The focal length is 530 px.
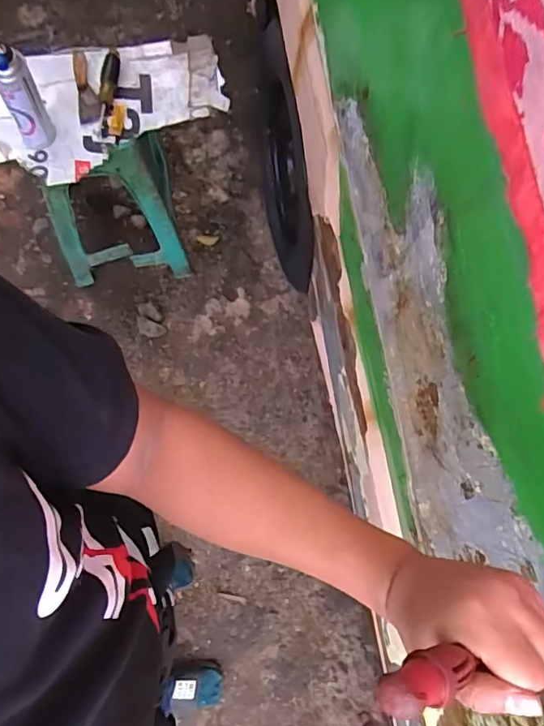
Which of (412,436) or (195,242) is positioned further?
(195,242)

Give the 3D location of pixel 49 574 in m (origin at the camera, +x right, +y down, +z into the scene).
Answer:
(-0.110, 0.104, 0.240)

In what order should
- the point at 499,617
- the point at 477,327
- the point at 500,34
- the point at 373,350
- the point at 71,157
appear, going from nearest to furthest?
1. the point at 499,617
2. the point at 500,34
3. the point at 477,327
4. the point at 373,350
5. the point at 71,157

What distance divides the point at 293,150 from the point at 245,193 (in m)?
0.269

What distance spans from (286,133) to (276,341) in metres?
0.484

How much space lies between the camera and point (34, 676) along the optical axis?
0.748ft

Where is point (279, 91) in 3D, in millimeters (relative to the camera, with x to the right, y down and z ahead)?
(4, -587, 1304)

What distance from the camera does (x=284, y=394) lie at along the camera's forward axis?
1.434 meters

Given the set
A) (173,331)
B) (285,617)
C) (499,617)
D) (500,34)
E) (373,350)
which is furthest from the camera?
(173,331)

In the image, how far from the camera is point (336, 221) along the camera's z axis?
85.9 centimetres

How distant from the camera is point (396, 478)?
2.425ft

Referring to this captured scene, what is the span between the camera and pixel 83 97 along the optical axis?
3.531ft

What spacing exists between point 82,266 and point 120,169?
39.6cm

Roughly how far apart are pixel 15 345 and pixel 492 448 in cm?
40.1

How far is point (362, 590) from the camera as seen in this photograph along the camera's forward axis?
0.350 meters

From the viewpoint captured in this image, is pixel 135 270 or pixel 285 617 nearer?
pixel 285 617

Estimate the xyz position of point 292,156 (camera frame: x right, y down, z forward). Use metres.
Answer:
(0.035, -0.455, 1.314)

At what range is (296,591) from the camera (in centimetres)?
131.1

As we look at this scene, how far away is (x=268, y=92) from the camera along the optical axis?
53.41 inches

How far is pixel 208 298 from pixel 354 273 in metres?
0.715

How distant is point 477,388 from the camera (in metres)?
0.493

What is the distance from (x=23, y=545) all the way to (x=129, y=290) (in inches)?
51.65

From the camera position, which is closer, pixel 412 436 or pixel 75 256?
pixel 412 436
